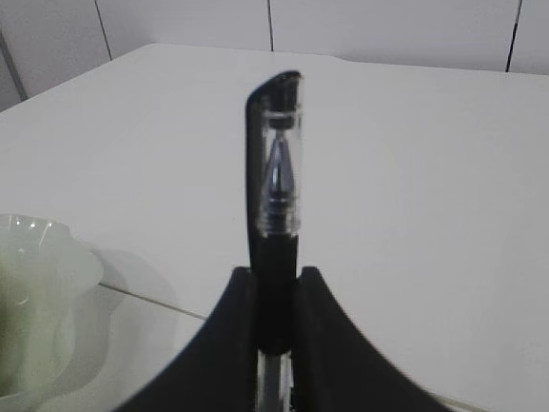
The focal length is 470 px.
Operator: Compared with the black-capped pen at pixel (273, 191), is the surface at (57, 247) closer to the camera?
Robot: no
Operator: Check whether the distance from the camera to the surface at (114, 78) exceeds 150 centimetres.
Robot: no
